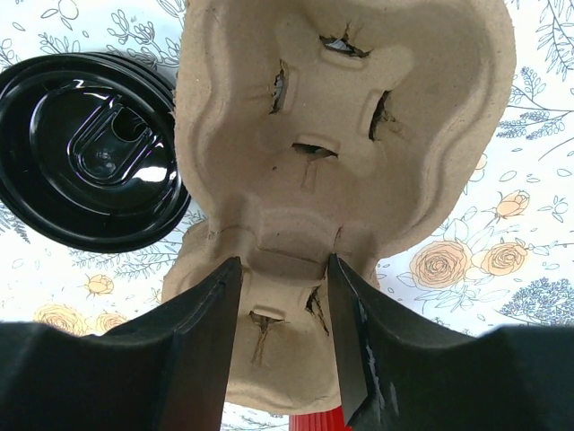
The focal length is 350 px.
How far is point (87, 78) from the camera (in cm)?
13.8
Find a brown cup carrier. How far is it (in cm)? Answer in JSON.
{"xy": [335, 121], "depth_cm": 15.6}
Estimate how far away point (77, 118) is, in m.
0.156
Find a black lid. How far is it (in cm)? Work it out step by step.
Pixel: (88, 170)
Edge pixels: (95, 54), (95, 250)
Apparent span = 250 - 54 = 196 px
Real span ≈ 8.9 cm
Depth = focal length × real span / apparent span = 350 × 8.9 / 196 = 15.9 cm
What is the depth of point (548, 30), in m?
0.165
